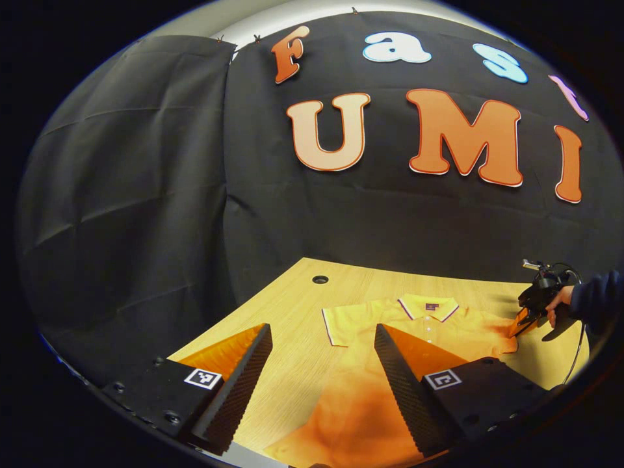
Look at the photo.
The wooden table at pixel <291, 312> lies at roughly fifty-one centimetres from the camera.
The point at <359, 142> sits fifty-six centimetres from the camera.
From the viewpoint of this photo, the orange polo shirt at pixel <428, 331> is thirty-nine centimetres away.
